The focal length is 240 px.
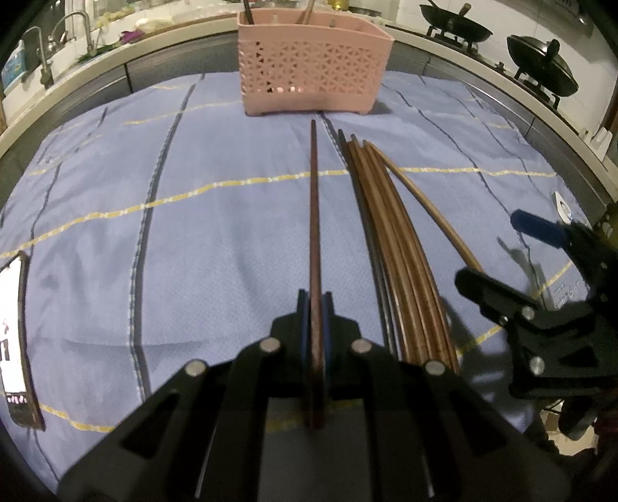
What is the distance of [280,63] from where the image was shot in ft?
0.594

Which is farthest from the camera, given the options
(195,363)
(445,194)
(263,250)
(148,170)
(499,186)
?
(499,186)

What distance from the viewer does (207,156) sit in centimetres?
17.9

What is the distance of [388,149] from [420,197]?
66 millimetres

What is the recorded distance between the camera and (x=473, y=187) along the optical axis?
20.5 centimetres

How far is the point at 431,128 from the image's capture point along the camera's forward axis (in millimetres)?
260

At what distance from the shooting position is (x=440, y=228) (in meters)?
0.169

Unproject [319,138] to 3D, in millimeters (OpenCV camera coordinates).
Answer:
(6, -99, 209)

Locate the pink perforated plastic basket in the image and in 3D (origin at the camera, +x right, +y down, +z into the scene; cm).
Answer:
(314, 65), at (0.1, -17.8, 18.9)

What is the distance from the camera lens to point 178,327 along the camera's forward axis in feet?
0.352

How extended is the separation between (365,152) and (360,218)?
2.96 inches

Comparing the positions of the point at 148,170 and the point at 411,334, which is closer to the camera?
the point at 411,334

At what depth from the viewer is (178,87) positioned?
0.273m

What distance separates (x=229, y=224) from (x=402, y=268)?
113 millimetres

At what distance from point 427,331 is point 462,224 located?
10.6 cm

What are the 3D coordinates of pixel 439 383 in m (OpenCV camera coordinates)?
(0.040, 0.044, 0.058)

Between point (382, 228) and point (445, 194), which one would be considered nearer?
point (382, 228)

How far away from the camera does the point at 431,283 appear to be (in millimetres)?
139
